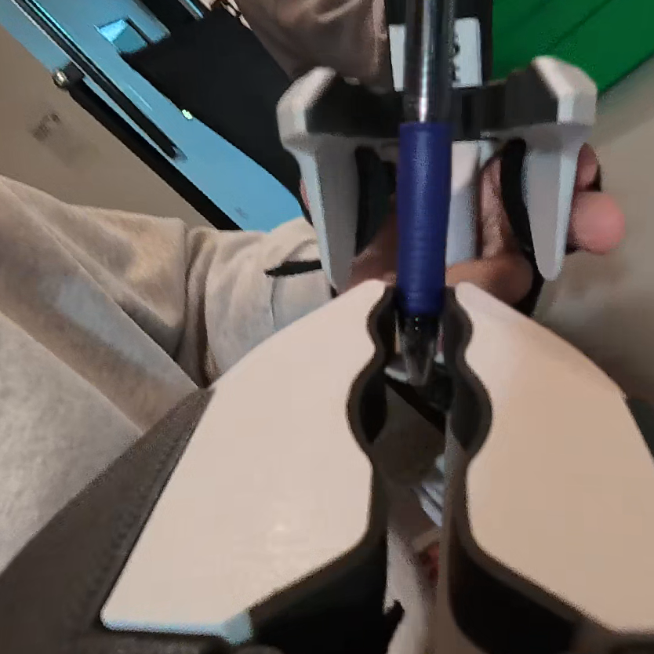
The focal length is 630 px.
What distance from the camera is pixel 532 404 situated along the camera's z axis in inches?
3.58

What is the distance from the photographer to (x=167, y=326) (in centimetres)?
43.2

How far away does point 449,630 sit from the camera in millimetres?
208

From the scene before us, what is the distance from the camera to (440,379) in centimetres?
15.3

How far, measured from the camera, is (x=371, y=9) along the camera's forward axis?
945 millimetres

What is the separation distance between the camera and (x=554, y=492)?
77 mm

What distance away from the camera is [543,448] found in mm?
83
